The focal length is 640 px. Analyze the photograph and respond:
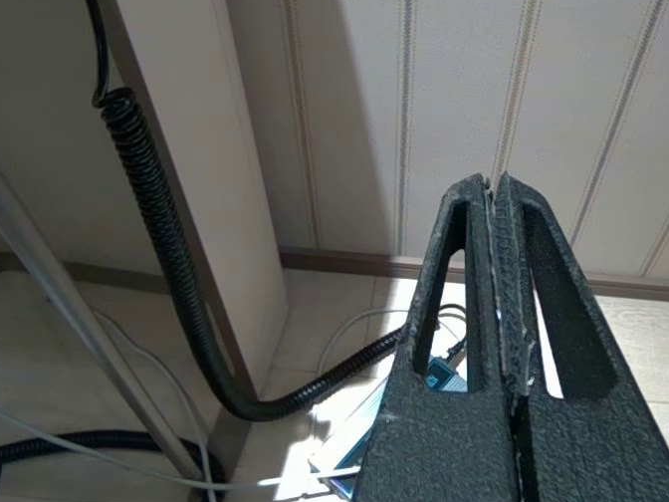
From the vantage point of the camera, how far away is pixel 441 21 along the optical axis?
0.642 metres

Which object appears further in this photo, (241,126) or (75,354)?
(75,354)

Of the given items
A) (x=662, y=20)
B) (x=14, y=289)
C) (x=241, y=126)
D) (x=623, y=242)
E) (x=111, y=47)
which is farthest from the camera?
(x=14, y=289)

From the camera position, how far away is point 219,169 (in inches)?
25.01

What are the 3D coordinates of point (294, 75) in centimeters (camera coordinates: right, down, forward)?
(-4.7, -20.5, 74.9)

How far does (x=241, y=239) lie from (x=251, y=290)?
85mm

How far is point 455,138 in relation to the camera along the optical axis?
2.537 ft

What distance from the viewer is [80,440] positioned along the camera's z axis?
35.81 inches

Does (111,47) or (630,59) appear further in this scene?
(630,59)

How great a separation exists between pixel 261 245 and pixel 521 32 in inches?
15.92

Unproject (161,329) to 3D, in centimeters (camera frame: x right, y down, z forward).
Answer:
(-25.7, 11.7, 101.5)

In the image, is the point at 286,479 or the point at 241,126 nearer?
the point at 241,126

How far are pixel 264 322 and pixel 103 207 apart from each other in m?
0.288

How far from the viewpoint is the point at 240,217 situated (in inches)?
28.34

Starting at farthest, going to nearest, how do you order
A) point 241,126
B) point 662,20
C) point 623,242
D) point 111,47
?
point 623,242 → point 241,126 → point 662,20 → point 111,47

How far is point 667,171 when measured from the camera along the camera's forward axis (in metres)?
0.717

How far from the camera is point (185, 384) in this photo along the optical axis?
94.8 centimetres

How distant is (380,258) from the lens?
1022mm

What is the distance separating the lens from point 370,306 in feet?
3.293

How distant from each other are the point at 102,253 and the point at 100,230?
6.8 cm

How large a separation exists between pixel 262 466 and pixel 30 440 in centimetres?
30.6

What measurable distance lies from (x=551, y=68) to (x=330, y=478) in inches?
22.20

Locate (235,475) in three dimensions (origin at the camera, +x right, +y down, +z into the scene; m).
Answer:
(-0.126, 0.292, 0.869)
